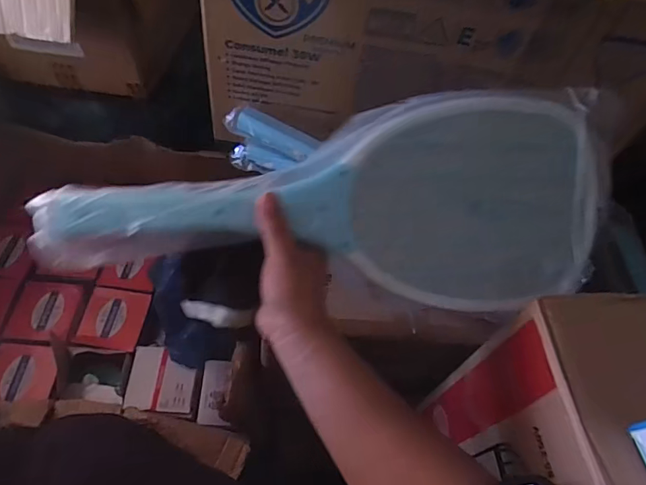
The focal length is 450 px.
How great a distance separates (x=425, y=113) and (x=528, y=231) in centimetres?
16.0

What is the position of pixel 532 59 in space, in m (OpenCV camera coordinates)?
(0.258, -0.226, 0.569)

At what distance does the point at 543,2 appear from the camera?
516 mm

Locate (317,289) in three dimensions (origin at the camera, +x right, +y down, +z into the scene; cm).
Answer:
(-0.5, 4.3, 40.9)

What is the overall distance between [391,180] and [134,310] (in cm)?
63.8

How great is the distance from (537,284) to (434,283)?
0.107 meters

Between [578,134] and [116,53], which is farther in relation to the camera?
[116,53]

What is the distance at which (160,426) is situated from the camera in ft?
2.057

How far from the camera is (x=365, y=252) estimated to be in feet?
1.377

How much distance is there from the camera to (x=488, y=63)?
0.586 metres

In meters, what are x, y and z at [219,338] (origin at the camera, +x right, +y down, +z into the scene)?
(-0.193, 0.178, 0.816)

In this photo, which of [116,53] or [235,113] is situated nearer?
[235,113]

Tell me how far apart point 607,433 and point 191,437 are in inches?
19.94

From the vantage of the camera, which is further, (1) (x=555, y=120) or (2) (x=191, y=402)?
(2) (x=191, y=402)

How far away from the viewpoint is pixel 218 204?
1.251ft

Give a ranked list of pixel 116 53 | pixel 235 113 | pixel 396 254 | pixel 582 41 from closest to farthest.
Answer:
1. pixel 396 254
2. pixel 582 41
3. pixel 235 113
4. pixel 116 53

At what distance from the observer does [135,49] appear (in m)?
0.705

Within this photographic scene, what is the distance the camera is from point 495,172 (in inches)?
17.69

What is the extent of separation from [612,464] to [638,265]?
54.6 cm

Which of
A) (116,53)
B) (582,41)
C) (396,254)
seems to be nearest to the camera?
(396,254)

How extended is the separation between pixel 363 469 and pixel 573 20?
0.525 metres

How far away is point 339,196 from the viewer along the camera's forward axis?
1.349 feet

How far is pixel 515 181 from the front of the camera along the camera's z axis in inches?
17.86
